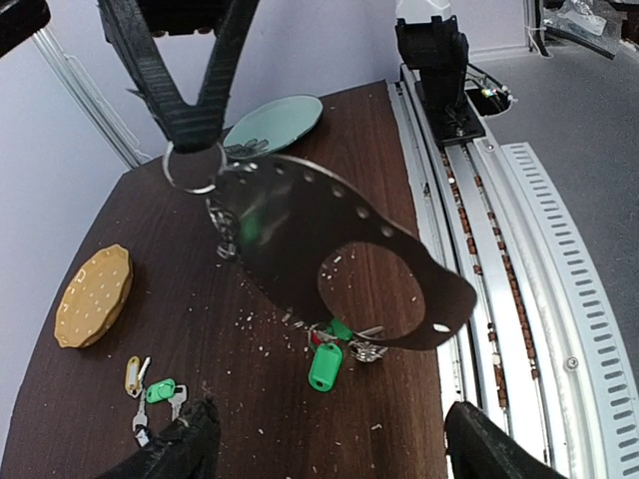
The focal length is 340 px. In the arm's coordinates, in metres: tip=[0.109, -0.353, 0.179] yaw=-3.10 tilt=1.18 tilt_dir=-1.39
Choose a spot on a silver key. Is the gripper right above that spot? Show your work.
Silver key: pixel (178, 399)
Going straight down, the gripper lands at: (405, 460)
Offset right in the picture ≈ -0.226 m
Offset up in the picture ≈ 0.058 m
Picture right, in the arm's axes = (cos(yaw), sin(yaw)) = (cos(-3.10), sin(-3.10)) = (-0.999, -0.042)
Picture up, in the arm's axes = (-sin(yaw), cos(yaw)) = (0.042, -0.999)
Move = offset right × picture right + offset up × picture up = -0.226 × (-0.999, -0.042) + 0.058 × (0.042, -0.999) = (0.228, -0.048) m
Target = tip + move = (0.109, -0.353) + (0.228, -0.048) = (0.337, -0.401) m
Distance to move = √(0.228² + (-0.048)²) = 0.233 m
Lined up (within 0.02 m)? 0.233 ≥ 0.02, so no
